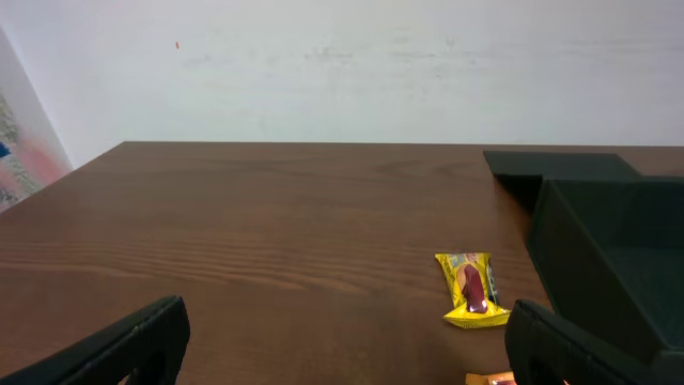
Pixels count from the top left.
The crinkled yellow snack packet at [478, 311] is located 8.4 in from the end effector's fingertips.
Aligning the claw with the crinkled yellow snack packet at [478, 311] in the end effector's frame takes 4.1 in to the right and 5.1 in down.
